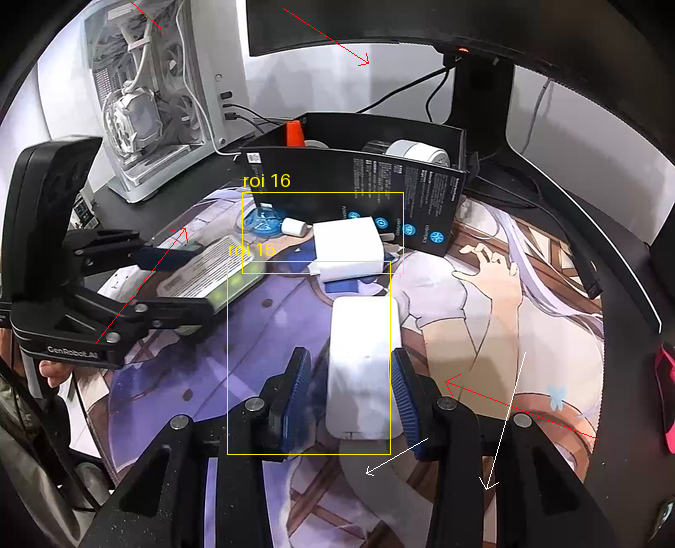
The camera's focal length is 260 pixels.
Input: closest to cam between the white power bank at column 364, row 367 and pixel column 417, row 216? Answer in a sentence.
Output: The nearer to the camera, of the white power bank at column 364, row 367 and pixel column 417, row 216, is the white power bank at column 364, row 367.
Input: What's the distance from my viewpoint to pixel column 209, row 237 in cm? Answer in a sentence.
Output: Relative to the camera, pixel column 209, row 237 sits at a depth of 21.9 cm.
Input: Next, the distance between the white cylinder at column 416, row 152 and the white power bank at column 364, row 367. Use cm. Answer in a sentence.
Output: Going straight from the white cylinder at column 416, row 152 to the white power bank at column 364, row 367 covers 17.2 cm.
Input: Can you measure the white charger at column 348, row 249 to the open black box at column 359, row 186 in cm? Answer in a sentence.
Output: The real-world distance between the white charger at column 348, row 249 and the open black box at column 359, row 186 is approximately 4.9 cm.
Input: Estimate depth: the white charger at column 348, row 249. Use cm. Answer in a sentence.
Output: The distance from the camera to the white charger at column 348, row 249 is 16.1 cm.
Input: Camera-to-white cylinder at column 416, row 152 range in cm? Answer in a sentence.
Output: The depth at the white cylinder at column 416, row 152 is 18.8 cm.
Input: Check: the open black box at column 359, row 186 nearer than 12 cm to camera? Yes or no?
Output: no
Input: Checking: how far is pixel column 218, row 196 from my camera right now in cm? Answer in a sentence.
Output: The distance from the camera to pixel column 218, row 196 is 26.9 cm.
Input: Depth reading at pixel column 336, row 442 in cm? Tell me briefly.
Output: Pixel column 336, row 442 is at a depth of 11.4 cm.
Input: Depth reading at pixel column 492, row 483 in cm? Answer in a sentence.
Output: The distance between the lens and pixel column 492, row 483 is 9.1 cm.
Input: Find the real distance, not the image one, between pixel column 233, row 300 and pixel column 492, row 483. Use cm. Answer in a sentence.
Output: A string stretched from pixel column 233, row 300 to pixel column 492, row 483 would measure 19.6 cm.
